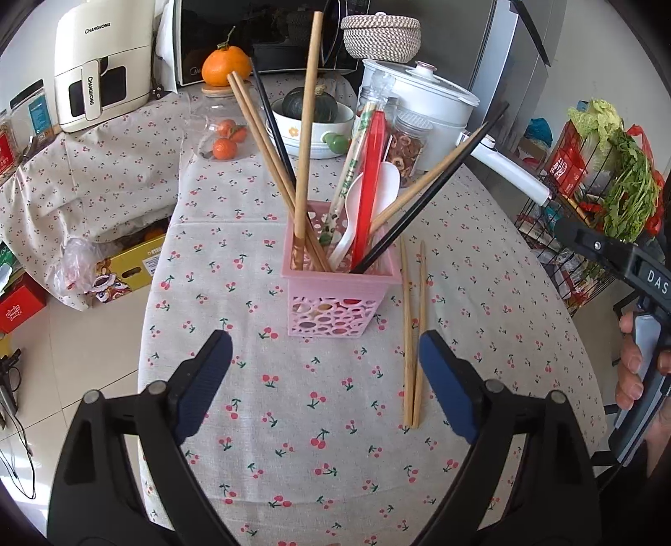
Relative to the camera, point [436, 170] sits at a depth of 14.9 centimeters.
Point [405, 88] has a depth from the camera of 32.1 centimeters.
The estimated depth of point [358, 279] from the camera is 15.8 centimeters.
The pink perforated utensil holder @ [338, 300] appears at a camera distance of 18.2 centimeters.
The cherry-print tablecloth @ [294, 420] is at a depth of 18.1 centimeters.
